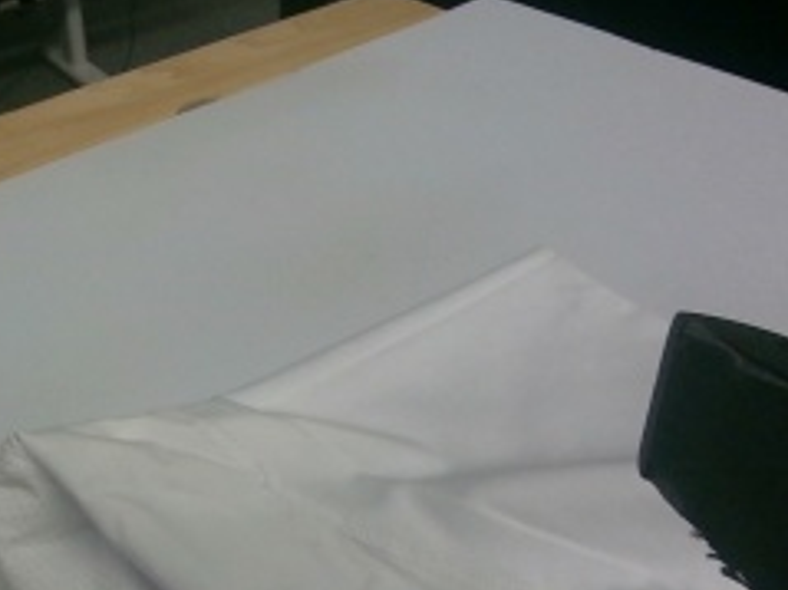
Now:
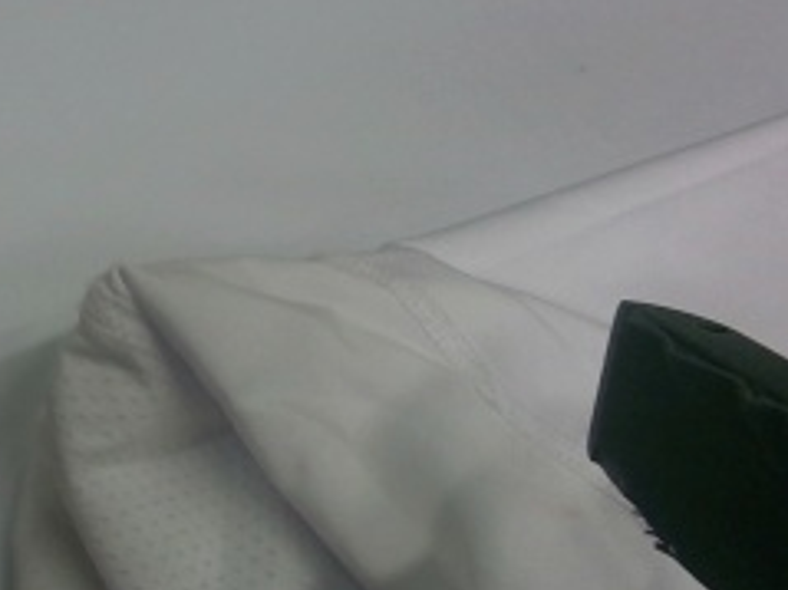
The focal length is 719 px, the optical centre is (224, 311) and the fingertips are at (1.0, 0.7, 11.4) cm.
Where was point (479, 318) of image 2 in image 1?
[257, 435]
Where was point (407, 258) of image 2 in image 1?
[214, 406]
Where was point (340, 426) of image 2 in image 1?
[153, 506]
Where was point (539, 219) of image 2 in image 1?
[316, 365]
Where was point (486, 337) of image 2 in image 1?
[262, 447]
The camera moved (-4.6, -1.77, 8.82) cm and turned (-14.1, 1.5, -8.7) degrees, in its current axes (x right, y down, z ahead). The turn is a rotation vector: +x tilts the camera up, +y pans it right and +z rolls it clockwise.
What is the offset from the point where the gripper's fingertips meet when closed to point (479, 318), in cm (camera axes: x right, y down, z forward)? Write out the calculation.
Match in image 1: (257, 435)
Lens distortion: small
Without the rotation = (257, 435) rotated by (14.1, -1.5, 8.7) degrees = (232, 259)
Parallax in x = 232 - 479 = -247 px
Pixels from centre = 232 - 224 = 8 px
Depth = (focal length * move right - pixels from centre * move ahead) / parallax = (719 * (-4.6) - 8 * 8.82) / (-247) = (-3307.4 - 70.56) / (-247) = -3377.96 / (-247) = 13.7 cm
Right of the camera = (x - centre x) * depth / focal length = (479 - 224) * 13.7 / 719 = 4.9 cm
Down from the camera = (y - centre y) * depth / focal length = (318 - 311) * 13.7 / 719 = 0.1 cm
Offset = (right, down, depth) - fingertips = (4.9, 0.1, 13.7) - (1.0, 0.7, 11.4) = (3.9, -0.6, 2.3) cm
Between the fingers? no
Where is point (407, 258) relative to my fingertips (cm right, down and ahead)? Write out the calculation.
Match in image 1: (214, 406)
Lens distortion: small
Without the rotation = (214, 406) rotated by (14.1, -1.5, 8.7) degrees = (194, 225)
Parallax in x = 194 - 407 = -213 px
Pixels from centre = 194 - 224 = -30 px
Depth = (focal length * move right - pixels from centre * move ahead) / parallax = (719 * (-4.6) - (-30) * 8.82) / (-213) = (-3307.4 - (-264.6)) / (-213) = -3042.8 / (-213) = 14.3 cm
Right of the camera = (x - centre x) * depth / focal length = (407 - 224) * 14.3 / 719 = 3.6 cm
Down from the camera = (y - centre y) * depth / focal length = (258 - 311) * 14.3 / 719 = -1.1 cm
Offset = (right, down, depth) - fingertips = (3.6, -1.1, 14.3) - (1.0, 0.7, 11.4) = (2.6, -1.8, 2.9) cm
Between the fingers? no
